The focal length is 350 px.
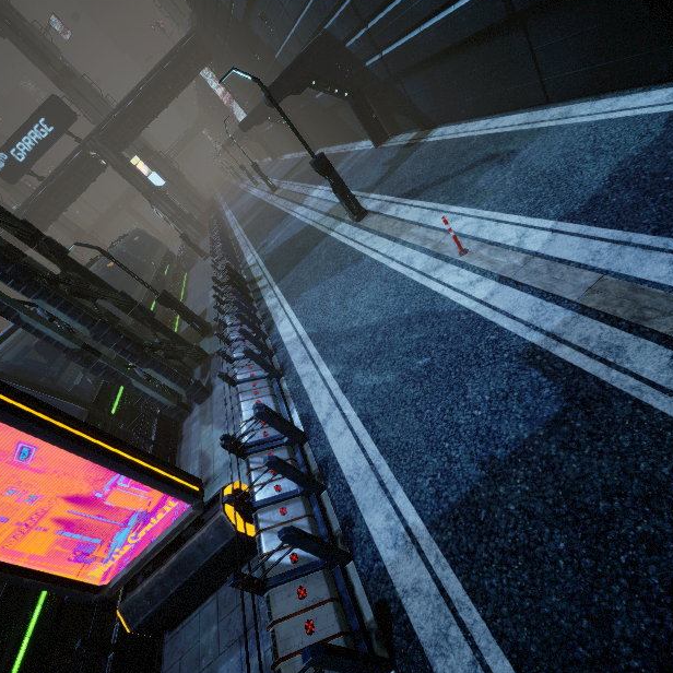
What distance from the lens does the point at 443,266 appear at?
7.65 meters

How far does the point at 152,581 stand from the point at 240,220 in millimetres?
27710

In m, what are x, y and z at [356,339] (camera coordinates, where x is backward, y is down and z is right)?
(-7.93, 0.06, 0.46)

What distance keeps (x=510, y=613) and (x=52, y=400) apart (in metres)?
11.4

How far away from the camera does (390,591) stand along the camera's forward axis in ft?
13.9

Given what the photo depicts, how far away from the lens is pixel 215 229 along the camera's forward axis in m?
30.0

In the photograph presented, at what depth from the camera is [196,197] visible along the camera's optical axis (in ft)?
141

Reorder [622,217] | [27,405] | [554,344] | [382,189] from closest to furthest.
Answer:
1. [27,405]
2. [554,344]
3. [622,217]
4. [382,189]

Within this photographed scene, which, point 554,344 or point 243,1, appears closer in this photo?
point 554,344

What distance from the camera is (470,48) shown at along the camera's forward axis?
9657 millimetres

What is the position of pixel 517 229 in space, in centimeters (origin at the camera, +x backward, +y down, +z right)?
(-683, -208, 354)

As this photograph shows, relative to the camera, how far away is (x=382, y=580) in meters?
4.36

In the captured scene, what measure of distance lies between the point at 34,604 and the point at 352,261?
10056 mm

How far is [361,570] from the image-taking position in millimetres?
4608

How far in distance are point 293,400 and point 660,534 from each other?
20.4 ft

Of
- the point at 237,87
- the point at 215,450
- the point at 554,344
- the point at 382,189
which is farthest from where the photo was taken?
the point at 237,87

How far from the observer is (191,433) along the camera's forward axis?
1018 cm

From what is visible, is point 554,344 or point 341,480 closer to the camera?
point 554,344

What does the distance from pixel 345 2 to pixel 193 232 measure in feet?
101

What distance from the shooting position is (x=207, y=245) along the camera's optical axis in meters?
32.4

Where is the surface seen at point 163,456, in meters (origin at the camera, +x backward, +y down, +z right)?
(-9.54, 3.26, -4.72)

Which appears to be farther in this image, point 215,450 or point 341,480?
point 215,450

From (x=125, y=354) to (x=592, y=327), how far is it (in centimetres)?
1050
